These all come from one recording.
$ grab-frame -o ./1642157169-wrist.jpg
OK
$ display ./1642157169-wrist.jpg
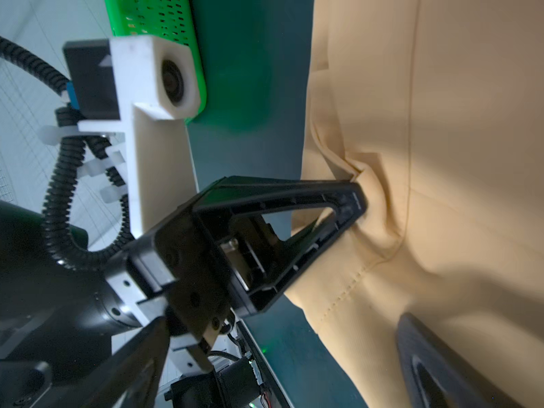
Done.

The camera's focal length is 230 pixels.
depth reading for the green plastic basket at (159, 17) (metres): 0.28
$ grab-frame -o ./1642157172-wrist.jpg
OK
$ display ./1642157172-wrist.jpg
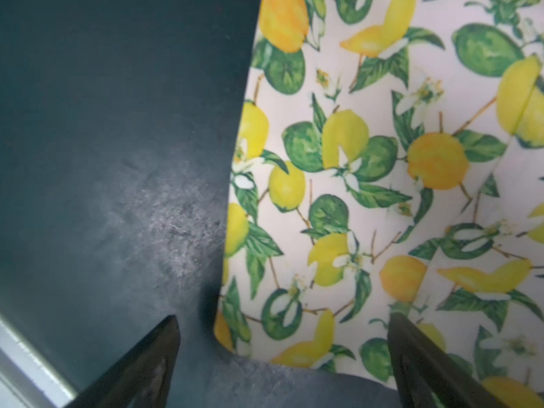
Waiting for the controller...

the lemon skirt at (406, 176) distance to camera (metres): 0.11
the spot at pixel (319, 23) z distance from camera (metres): 0.10
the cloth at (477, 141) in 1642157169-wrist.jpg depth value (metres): 0.07
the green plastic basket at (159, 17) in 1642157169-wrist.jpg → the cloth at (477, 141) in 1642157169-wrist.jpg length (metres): 0.35
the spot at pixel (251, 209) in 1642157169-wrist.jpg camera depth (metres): 0.11
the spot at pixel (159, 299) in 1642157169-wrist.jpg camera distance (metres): 0.10
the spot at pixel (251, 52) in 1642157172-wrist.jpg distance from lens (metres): 0.11
